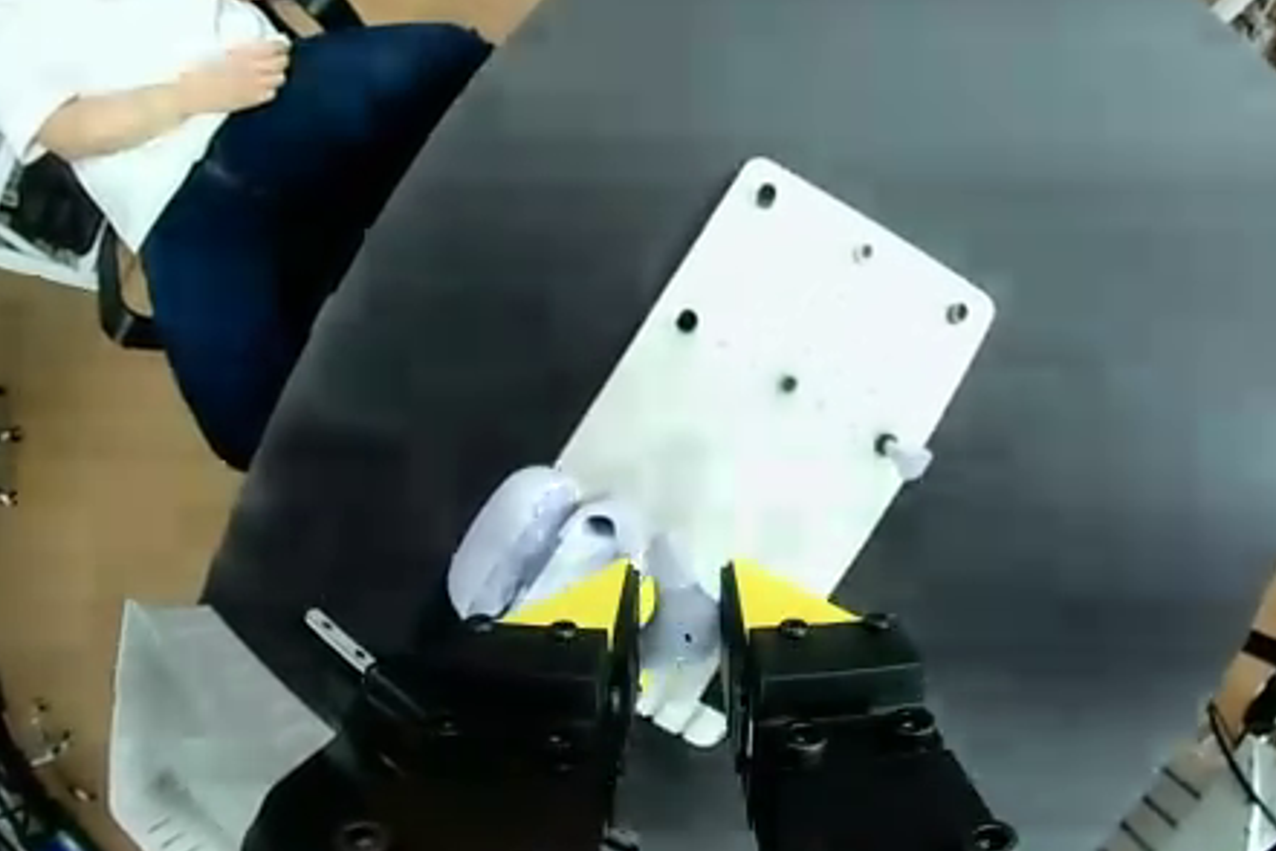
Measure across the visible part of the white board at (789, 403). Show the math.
Real span: about 15.3 cm
Edge pixels: (651, 315), (897, 472)
Span in pixels = sqrt((897 - 651)^2 + (472 - 315)^2) = 292 px
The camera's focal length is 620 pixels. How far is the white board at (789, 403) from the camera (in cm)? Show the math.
Distance from the camera = focal length * real span / span in pixels = 620 * 15.3 / 292 = 32.5 cm
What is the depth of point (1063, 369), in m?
0.309
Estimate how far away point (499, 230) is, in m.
0.339
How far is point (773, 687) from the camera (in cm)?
8.4
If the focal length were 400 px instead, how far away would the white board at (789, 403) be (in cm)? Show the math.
Distance from the camera = focal length * real span / span in pixels = 400 * 15.3 / 292 = 21.0 cm
